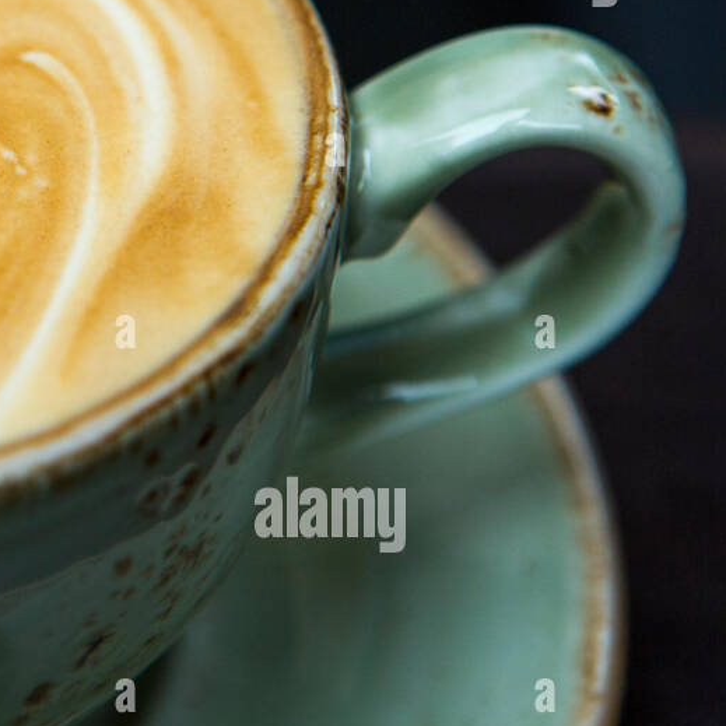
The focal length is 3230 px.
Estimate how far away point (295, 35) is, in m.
0.285
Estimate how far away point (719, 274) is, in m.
0.374
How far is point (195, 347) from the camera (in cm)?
25.6
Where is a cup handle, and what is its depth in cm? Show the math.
Position in the image: (535, 286)
Edge pixels: (371, 438), (603, 45)
Size in the image = √((603 - 371)² + (438 - 45)²) = 456 px
True size ≈ 4.0 cm
Distance from the camera = focal length × true size / size in the image = 3230 × 4.0 / 456 = 28.3 cm
